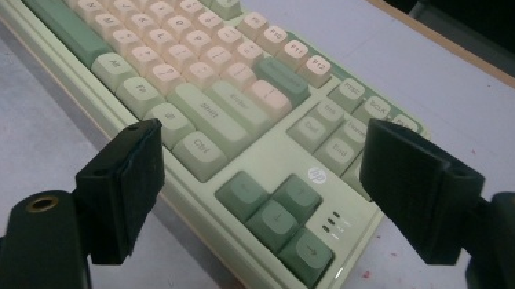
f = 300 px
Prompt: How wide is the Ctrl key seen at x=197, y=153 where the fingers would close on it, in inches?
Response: 0.9 in wide.

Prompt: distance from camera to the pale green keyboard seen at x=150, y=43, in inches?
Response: The camera is 7.3 in from the pale green keyboard seen at x=150, y=43.

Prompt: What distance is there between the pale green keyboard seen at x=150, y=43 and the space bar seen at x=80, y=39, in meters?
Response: Approximately 0.039 m.

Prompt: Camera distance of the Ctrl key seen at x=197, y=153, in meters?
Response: It's 0.141 m away.

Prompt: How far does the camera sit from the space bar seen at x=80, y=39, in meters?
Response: 0.171 m from the camera.

